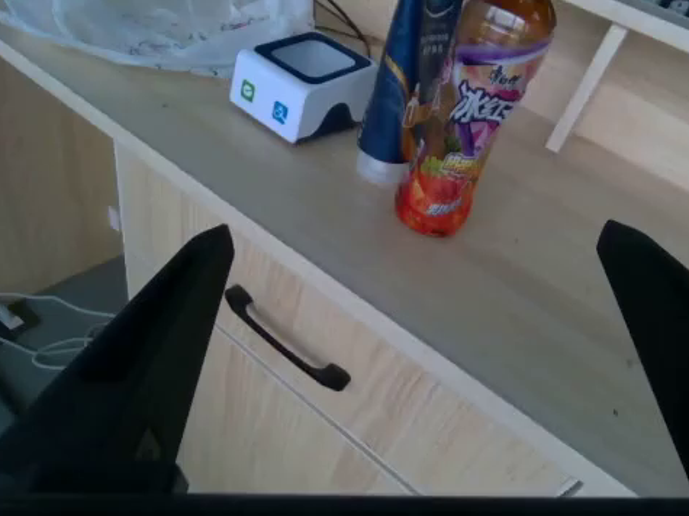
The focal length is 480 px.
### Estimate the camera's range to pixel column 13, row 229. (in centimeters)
125.4

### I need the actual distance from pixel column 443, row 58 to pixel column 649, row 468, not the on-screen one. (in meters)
0.308

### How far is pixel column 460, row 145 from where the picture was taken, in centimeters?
33.5

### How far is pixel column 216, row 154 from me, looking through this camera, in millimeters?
432

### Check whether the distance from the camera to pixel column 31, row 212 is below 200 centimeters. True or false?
true

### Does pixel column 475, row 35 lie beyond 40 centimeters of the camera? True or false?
false

